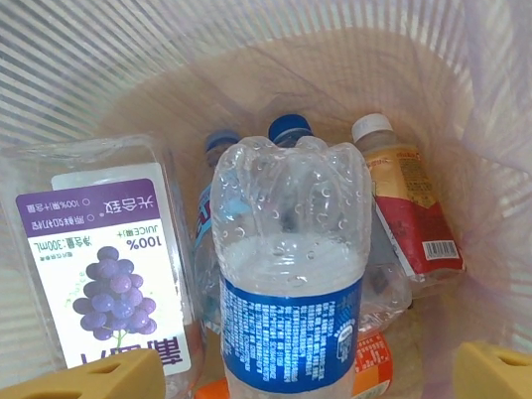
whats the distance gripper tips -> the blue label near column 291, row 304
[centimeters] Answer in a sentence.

From the fingertips, the distance to the blue label near column 291, row 304 comes to 3.6 cm.

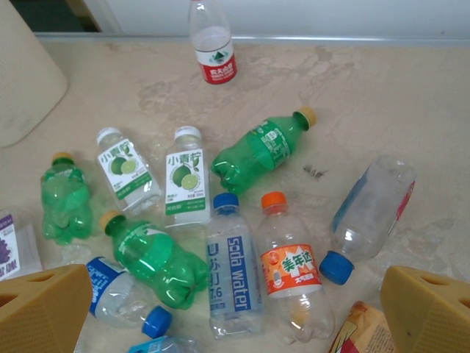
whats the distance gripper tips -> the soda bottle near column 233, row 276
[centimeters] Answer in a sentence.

From the fingertips, the distance to the soda bottle near column 233, row 276 comes to 21.2 cm.

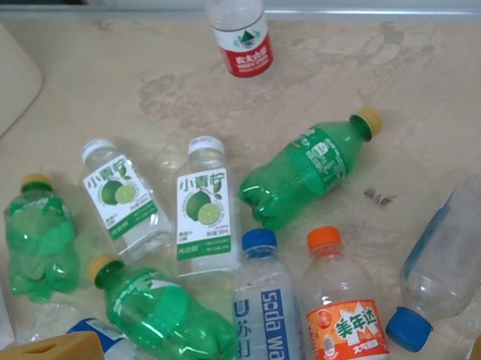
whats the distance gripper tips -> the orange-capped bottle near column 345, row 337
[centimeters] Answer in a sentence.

From the fingertips, the distance to the orange-capped bottle near column 345, row 337 comes to 18.4 cm.

